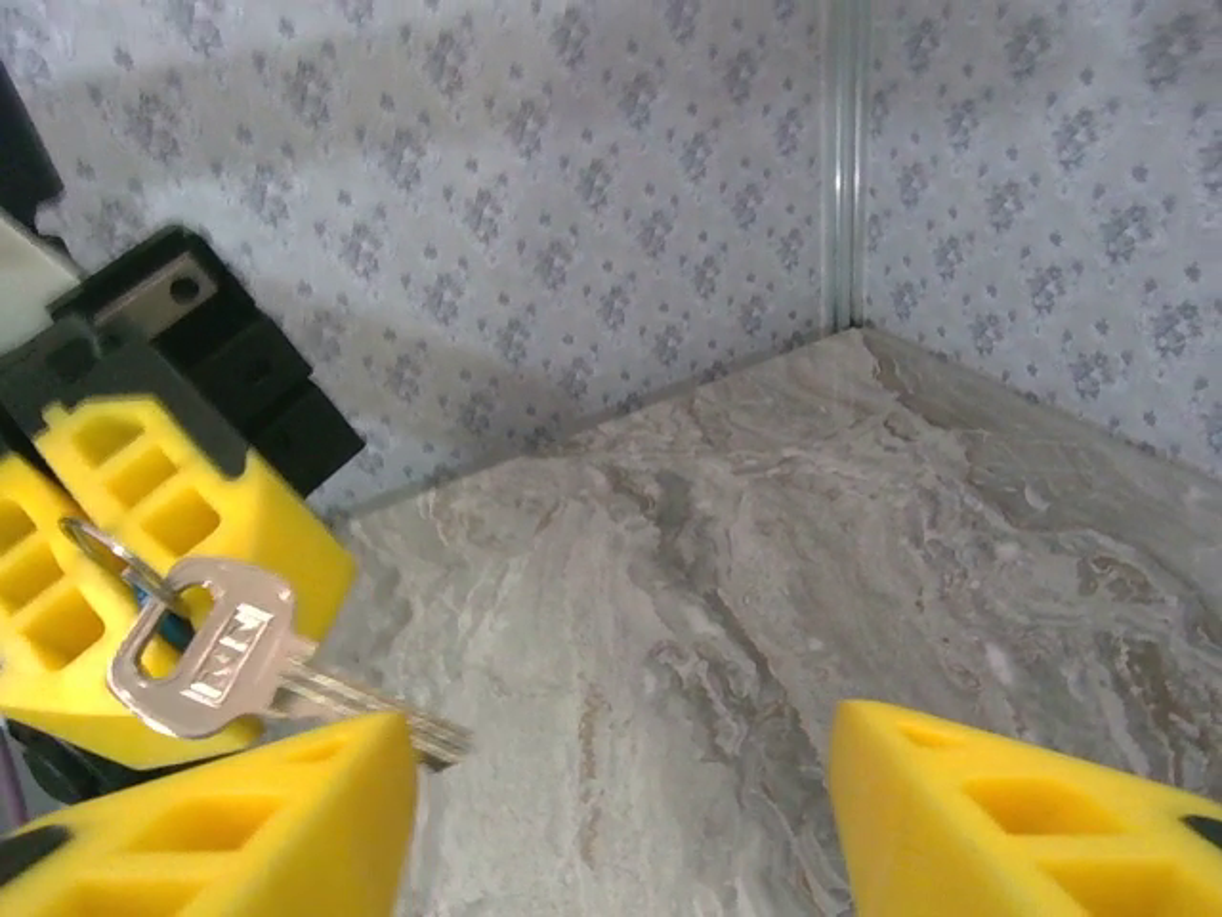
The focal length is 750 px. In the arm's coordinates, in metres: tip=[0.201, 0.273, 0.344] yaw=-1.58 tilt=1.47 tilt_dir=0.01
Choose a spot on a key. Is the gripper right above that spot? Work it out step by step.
Key: at (243, 667)
Where the gripper would land: below the picture
Offset right in the picture ≈ -0.056 m
Offset up in the picture ≈ 0.015 m
Picture right, in the arm's axes = (cos(yaw), sin(yaw)) = (cos(-1.58), sin(-1.58)) = (-0.009, -1.000)
Picture up, in the arm's axes = (-sin(yaw), cos(yaw)) = (1.000, -0.009)
Move = offset right × picture right + offset up × picture up = -0.056 × (-0.009, -1.000) + 0.015 × (1.000, -0.009) = (0.016, 0.056) m
Goal = tip + move = (0.201, 0.273) + (0.016, 0.056) = (0.217, 0.329) m
Distance to move = √(0.016² + 0.056²) = 0.058 m
Lined up (within 0.02 m)? 0.058 ≥ 0.02, so no
